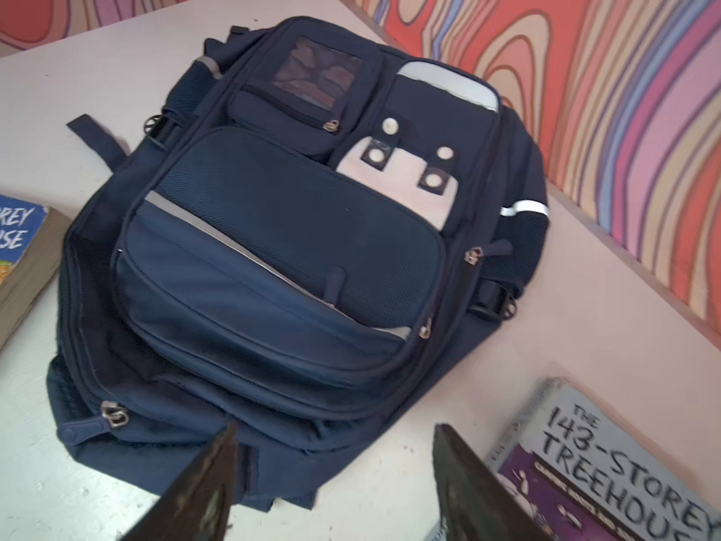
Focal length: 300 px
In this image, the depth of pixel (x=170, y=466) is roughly 19.3 centimetres.
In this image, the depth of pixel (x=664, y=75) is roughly 29.2 centimetres.
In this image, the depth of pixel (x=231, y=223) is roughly 25.2 centimetres.
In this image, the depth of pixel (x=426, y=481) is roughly 24.0 centimetres.
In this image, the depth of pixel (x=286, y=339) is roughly 22.2 centimetres.
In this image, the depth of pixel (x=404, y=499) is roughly 23.3 centimetres.
